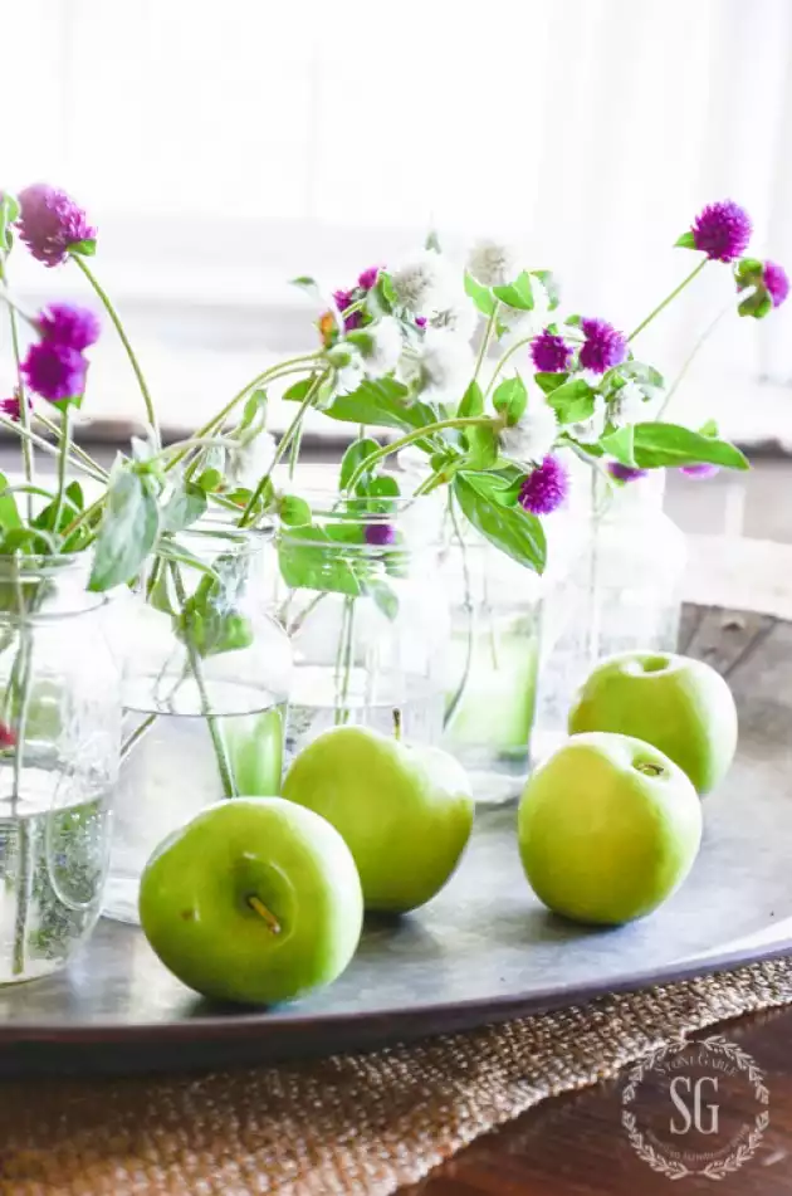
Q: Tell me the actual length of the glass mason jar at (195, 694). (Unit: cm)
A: close to 15.9cm
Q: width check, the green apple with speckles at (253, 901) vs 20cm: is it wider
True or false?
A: False.
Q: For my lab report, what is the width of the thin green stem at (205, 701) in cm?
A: Roughly 0.3cm.
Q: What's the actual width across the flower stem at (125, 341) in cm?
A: About 0.2cm.
